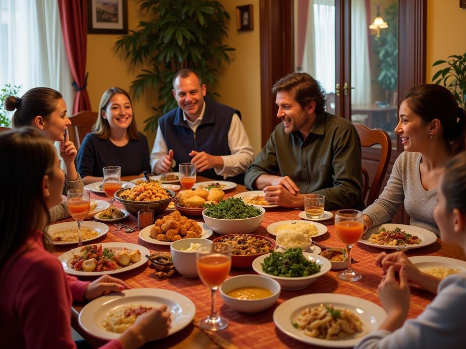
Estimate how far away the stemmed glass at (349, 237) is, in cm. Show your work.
Edge pixels: (349, 209), (349, 281)
Real span: about 21.4 cm
Apparent span = 281 - 209 = 72 px
Focal length: about 510 px
Distance = focal length * real span / apparent span = 510 * 21.4 / 72 = 151.6 cm
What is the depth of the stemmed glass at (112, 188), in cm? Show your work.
Edge pixels: (110, 166), (110, 207)
Real span: about 18.2 cm
Apparent span = 207 - 166 = 41 px
Distance = focal length * real span / apparent span = 510 * 18.2 / 41 = 226.4 cm
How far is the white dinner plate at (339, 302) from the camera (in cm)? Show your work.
Edge pixels: (273, 313), (381, 324)
Real span: about 26.1 cm
Apparent span = sqrt((381 - 273)^2 + (324 - 313)^2) = 109 px
Distance = focal length * real span / apparent span = 510 * 26.1 / 109 = 122.1 cm
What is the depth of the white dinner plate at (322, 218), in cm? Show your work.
Edge pixels: (298, 216), (333, 216)
Real span: about 14.1 cm
Apparent span = 333 - 298 = 35 px
Distance = focal length * real span / apparent span = 510 * 14.1 / 35 = 205.5 cm
